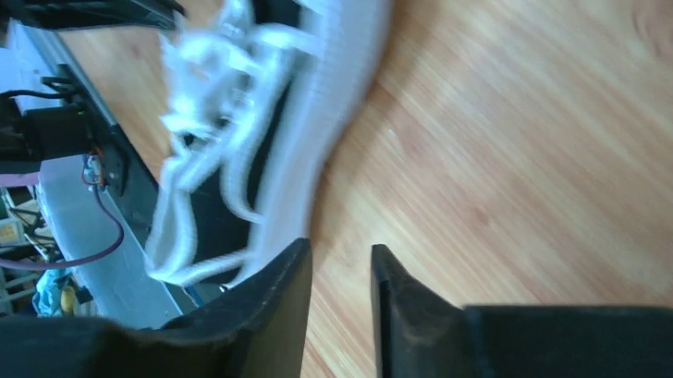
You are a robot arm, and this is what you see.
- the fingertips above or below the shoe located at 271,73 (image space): Below.
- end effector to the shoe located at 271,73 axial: 10.5 cm.
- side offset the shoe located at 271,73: 3.9 cm left.
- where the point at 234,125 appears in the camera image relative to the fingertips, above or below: Above.
